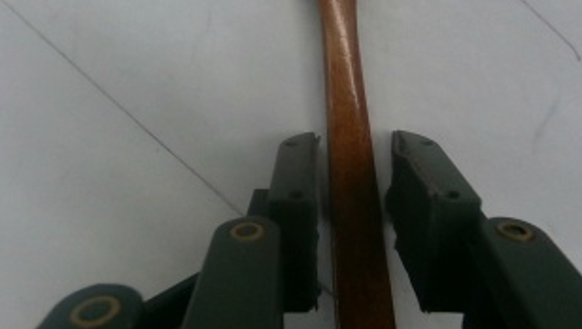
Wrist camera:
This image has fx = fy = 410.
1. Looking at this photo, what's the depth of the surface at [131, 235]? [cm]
11.9 cm
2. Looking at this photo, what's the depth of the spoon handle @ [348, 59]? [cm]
8.8 cm
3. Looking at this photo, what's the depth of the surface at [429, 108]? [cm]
11.0 cm
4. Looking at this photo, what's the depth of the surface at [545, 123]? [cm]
10.8 cm
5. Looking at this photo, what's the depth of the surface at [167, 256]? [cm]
11.9 cm
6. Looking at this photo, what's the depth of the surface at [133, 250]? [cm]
11.9 cm
